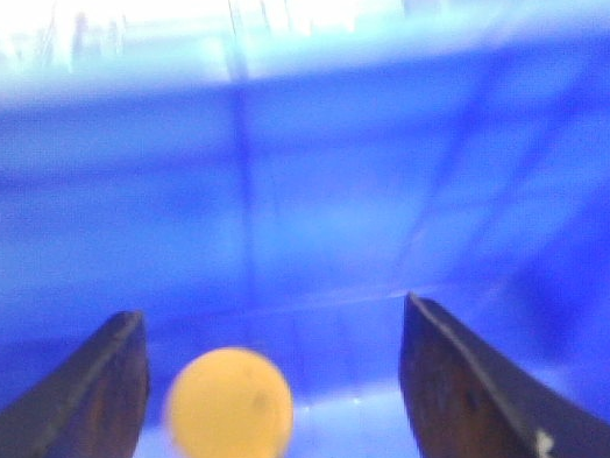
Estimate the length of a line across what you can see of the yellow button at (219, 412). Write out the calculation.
Real span: about 4.0 cm
Opposite edges: (167, 412), (292, 412)
Span in pixels = 292 - 167 = 125 px
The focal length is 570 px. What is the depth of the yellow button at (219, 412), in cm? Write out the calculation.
Depth = focal length * real span / span in pixels = 570 * 4.0 / 125 = 18.2 cm
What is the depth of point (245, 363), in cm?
18.9
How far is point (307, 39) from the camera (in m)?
0.147
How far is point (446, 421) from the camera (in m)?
0.093
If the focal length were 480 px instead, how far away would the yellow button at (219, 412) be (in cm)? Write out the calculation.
Depth = focal length * real span / span in pixels = 480 * 4.0 / 125 = 15.4 cm
